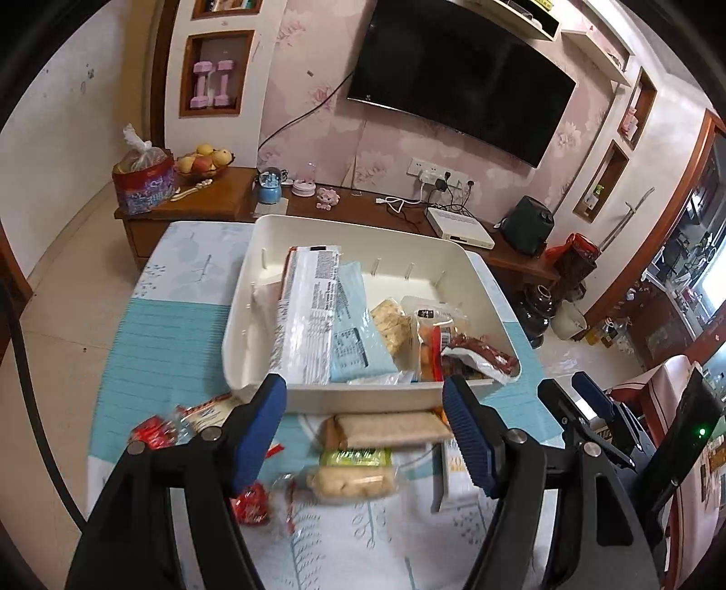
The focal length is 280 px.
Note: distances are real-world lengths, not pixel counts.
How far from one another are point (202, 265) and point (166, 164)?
63.0cm

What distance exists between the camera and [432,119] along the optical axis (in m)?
1.01

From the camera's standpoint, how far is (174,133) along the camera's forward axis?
82.6 cm

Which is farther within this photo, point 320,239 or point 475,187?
point 475,187

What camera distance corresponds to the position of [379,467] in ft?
0.69

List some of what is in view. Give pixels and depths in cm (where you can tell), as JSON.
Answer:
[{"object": "long silver pack", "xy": [309, 313], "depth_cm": 26.1}, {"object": "brown wafer pack", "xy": [390, 429], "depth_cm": 25.2}, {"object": "fruit bowl", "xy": [204, 164], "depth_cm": 79.9}, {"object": "green-labelled biscuit pack", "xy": [352, 477], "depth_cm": 19.5}, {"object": "cream plastic bin", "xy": [253, 277]}, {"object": "light blue pack", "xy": [356, 336], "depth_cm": 29.5}]

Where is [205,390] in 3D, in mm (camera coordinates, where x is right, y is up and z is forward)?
(-171, -91, 265)

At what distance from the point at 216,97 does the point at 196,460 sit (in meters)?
1.32

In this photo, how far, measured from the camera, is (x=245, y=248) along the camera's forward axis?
0.43 meters

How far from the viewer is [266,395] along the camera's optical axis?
9.9 centimetres

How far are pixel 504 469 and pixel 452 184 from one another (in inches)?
59.74

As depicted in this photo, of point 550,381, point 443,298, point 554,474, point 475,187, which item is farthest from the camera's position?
point 475,187

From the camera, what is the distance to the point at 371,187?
4.344 ft

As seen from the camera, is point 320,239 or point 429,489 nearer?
point 429,489

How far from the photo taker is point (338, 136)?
110.1 cm

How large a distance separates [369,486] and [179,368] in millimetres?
242

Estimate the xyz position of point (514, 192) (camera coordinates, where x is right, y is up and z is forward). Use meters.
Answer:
(0.918, 0.691, 1.380)

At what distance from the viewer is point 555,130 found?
993mm
